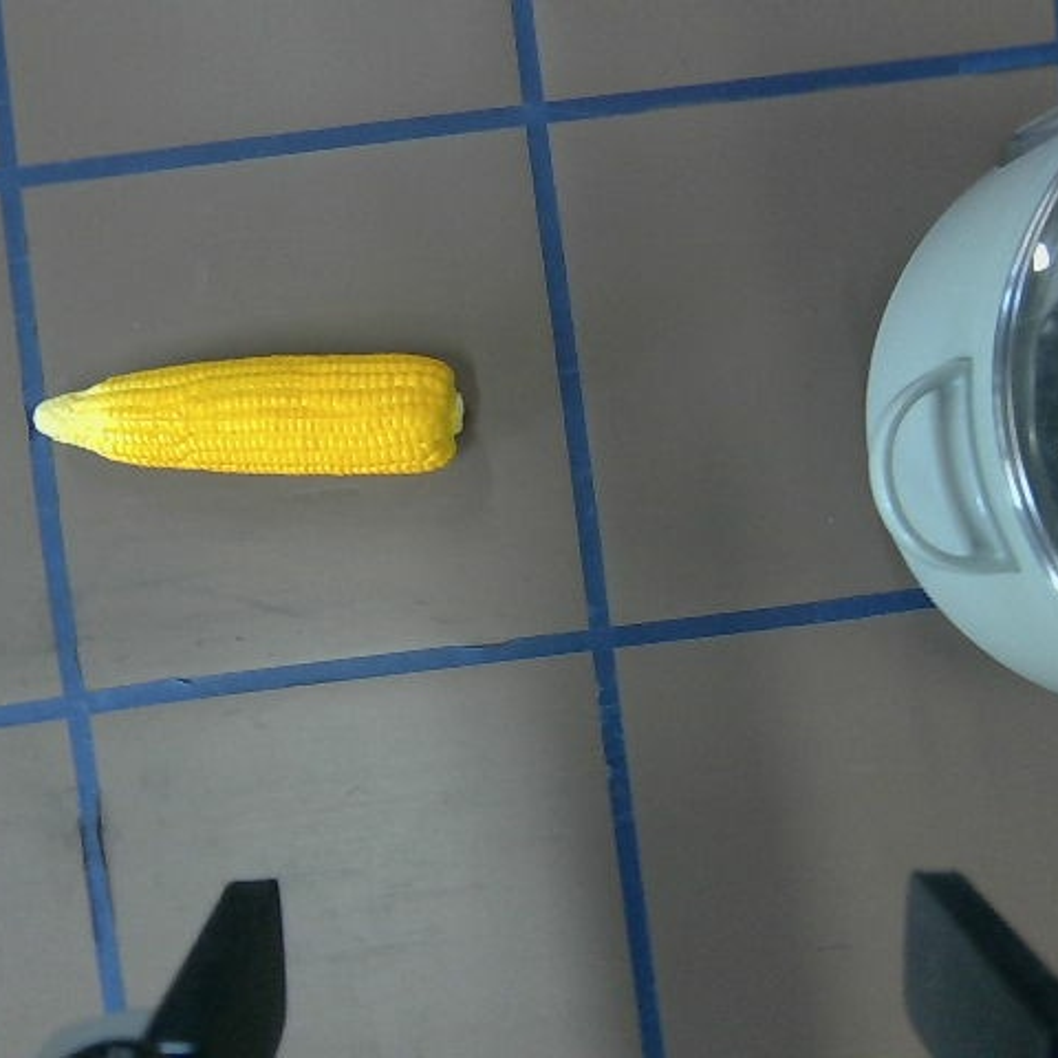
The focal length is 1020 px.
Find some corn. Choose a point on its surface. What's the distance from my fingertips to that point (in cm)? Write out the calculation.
Where the fingertips would meet: at (585, 898), depth ≈ 16.0 cm
Corn: at (375, 413), depth ≈ 41.1 cm
Ahead = object depth - fingertip depth = 41.1 - 16.0 = 25.1 cm
Right of the fingertips ≈ -6.6 cm
Down from the fingertips ≈ -10.4 cm
Distance = sqrt(ahead^2 + right^2 + down^2) = sqrt(25.1^2 + (-6.6)^2 + (-10.4)^2) = 28.0 cm
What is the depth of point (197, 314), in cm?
45.7
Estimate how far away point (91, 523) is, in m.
0.457
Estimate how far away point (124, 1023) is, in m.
0.457
